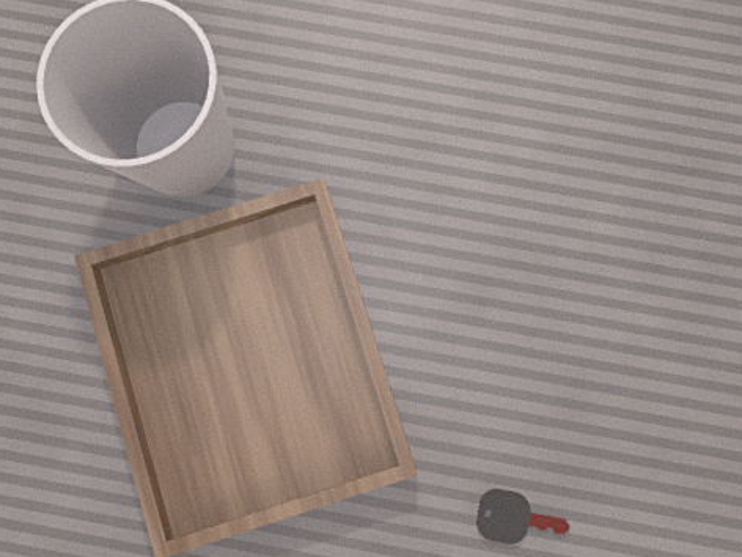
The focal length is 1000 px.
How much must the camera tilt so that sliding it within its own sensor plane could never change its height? 9 deg
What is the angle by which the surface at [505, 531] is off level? 0 deg
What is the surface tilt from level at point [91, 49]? 84 deg
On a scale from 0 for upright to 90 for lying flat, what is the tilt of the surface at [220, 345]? 90 deg
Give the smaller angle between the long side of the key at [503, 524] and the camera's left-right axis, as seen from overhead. 10 deg
